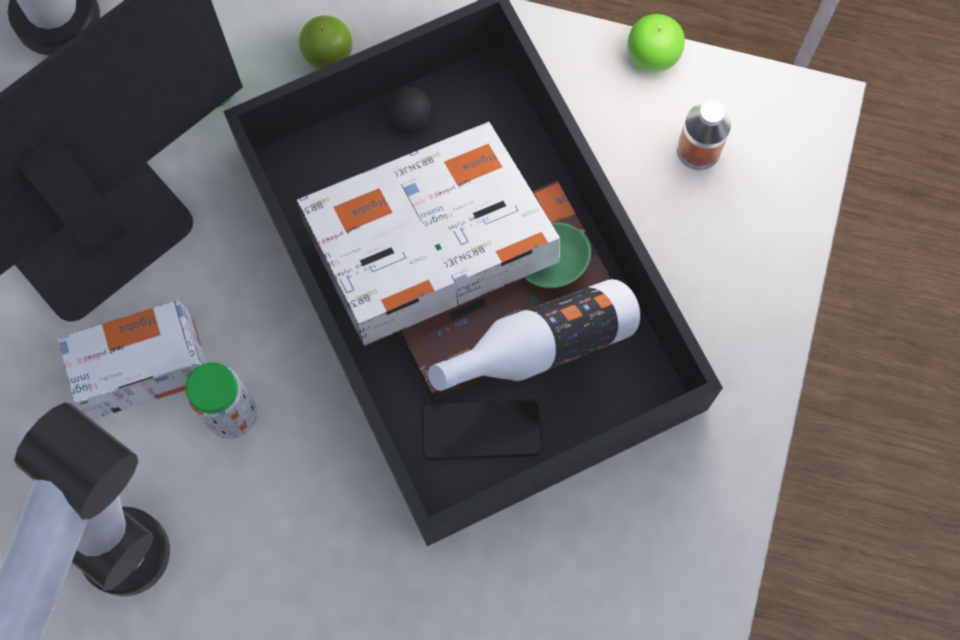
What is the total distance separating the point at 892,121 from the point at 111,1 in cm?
154.7

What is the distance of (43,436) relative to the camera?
1.387 m

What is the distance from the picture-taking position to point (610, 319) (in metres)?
1.703

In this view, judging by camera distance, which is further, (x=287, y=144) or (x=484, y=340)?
(x=287, y=144)

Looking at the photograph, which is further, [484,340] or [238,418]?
[238,418]

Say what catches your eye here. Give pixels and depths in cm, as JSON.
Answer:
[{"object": "monitor", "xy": [105, 148], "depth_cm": 172.5}]

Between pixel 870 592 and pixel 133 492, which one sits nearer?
pixel 133 492

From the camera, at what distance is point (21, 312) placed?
1.853 m

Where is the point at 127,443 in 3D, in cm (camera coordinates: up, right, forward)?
(-15.8, -45.1, 180.2)

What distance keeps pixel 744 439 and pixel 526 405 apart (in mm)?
282

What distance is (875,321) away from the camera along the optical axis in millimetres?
2654

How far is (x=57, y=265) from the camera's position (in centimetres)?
186.1

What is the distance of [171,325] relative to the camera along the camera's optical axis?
174.9 centimetres

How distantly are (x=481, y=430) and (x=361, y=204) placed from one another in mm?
325

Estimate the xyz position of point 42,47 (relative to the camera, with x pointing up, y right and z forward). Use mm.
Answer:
(374, -600, 1932)

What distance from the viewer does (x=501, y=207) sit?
69.60 inches

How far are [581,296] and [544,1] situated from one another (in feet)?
4.270

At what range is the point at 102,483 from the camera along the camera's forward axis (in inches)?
54.61
